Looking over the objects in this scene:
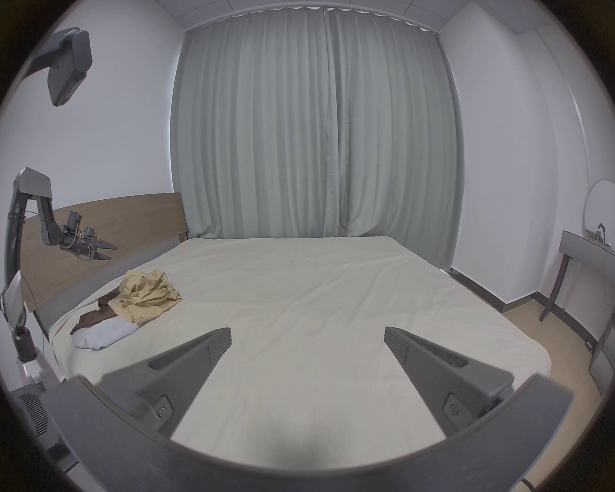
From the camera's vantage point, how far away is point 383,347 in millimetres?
369

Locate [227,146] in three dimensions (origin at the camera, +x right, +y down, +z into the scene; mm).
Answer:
(-703, -890, 1253)

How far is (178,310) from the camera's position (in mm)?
508

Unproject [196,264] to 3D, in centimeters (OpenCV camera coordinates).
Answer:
(-67.6, 11.1, 89.6)

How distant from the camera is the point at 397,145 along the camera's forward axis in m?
1.187

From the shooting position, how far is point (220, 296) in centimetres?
60.7

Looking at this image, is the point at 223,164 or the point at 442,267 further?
the point at 442,267

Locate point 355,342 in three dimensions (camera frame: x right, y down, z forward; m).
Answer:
(0.127, 0.255, 0.394)

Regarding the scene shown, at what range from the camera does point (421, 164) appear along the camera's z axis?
47.82 inches

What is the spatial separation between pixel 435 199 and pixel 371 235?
2.387ft

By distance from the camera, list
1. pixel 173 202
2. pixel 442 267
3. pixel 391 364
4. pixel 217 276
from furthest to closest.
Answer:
pixel 442 267
pixel 173 202
pixel 217 276
pixel 391 364

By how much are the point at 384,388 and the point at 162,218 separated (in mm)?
1722

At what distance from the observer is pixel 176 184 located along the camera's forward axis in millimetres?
1292

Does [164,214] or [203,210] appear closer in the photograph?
[164,214]

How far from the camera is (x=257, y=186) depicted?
1387 millimetres

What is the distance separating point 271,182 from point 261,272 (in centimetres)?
86.6

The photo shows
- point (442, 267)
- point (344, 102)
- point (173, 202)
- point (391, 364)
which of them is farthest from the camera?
point (442, 267)

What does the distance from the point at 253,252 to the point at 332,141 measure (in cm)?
105.7

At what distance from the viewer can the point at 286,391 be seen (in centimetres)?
27.6

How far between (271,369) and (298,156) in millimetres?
1406

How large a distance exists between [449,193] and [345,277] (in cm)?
144.7

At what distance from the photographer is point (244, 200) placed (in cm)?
139.5

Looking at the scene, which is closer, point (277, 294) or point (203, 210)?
point (277, 294)
